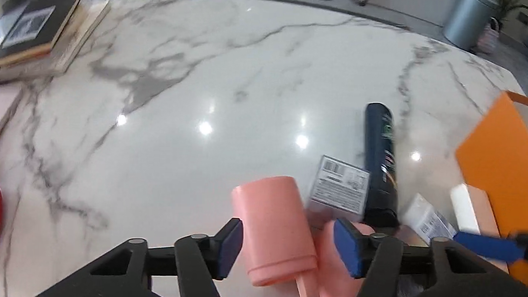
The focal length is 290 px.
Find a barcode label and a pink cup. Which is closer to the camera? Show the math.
Barcode label: at (339, 183), depth ≈ 22.9 cm
Pink cup: at (272, 226), depth ≈ 19.4 cm
Depths: 19.4 < 22.9
Closer to the camera: pink cup
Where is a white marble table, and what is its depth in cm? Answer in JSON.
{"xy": [219, 84], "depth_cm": 34.1}
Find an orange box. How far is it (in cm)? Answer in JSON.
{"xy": [505, 168], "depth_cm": 24.6}
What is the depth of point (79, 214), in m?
0.218
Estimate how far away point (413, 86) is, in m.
0.407
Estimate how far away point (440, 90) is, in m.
0.420
